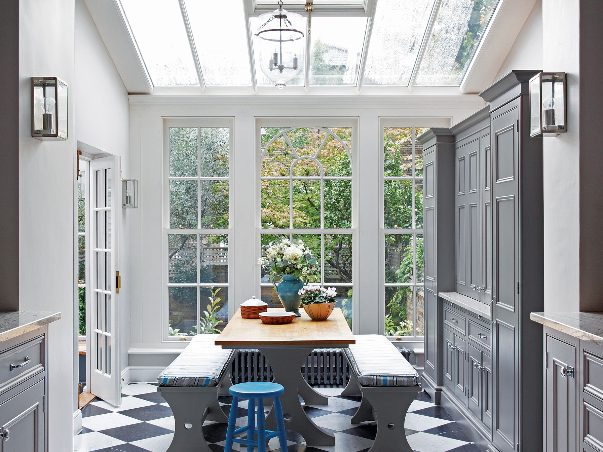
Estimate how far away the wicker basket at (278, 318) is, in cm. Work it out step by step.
Endpoints: (259, 317), (294, 317)
True span ≈ 25.9 cm
Span in pixels = 294 − 259 = 35 px
Focal length ≈ 550 px
Distance = focal length × true span ÷ span in pixels = 550 × 25.9 ÷ 35 = 407.0 cm
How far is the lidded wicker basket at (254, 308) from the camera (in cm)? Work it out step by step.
Endpoints: (240, 307), (267, 307)
True span ≈ 21.9 cm
Span in pixels = 267 − 240 = 27 px
Distance = focal length × true span ÷ span in pixels = 550 × 21.9 ÷ 27 = 446.1 cm
